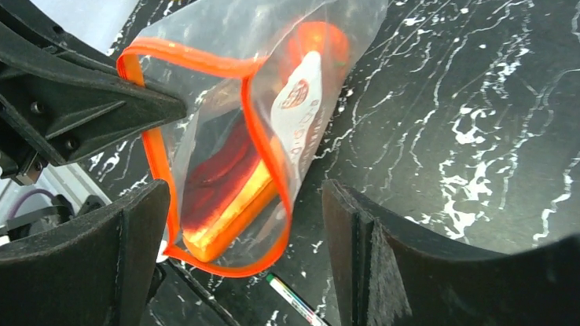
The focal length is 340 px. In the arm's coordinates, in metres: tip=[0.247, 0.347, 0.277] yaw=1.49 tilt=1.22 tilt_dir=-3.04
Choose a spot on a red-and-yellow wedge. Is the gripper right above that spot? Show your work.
Red-and-yellow wedge: at (232, 206)
Going straight down, the gripper lands at: (356, 225)
Gap right in the image ≈ -0.061 m
Gap up in the image ≈ 0.005 m
Image right, in the arm's axes = (cos(yaw), sin(yaw)) = (cos(1.49), sin(1.49)) = (0.081, 0.997)
Image up, in the arm's axes = (-sin(yaw), cos(yaw)) = (-0.997, 0.081)
Move = gap right · image right + gap up · image up = -0.061 · (0.081, 0.997) + 0.005 · (-0.997, 0.081) = (-0.010, -0.060) m
New position = tip + move = (0.247, 0.347) + (-0.010, -0.060) = (0.237, 0.287) m
Distance to move = √((-0.010)² + (-0.060)²) = 0.061 m
Lined up (within 0.02 m)? 0.061 ≥ 0.02, so no
